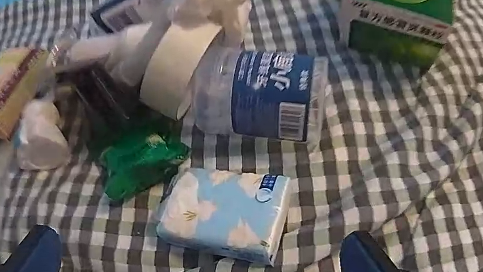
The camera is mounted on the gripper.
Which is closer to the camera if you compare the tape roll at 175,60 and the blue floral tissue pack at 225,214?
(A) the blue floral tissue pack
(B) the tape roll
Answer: A
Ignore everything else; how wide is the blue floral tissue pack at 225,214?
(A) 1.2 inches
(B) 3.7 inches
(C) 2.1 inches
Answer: C
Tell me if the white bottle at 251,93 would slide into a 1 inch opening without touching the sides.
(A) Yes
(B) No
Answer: B
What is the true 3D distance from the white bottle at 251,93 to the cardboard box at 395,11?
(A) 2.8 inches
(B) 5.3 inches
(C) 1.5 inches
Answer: B
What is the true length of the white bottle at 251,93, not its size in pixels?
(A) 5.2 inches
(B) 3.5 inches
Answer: B
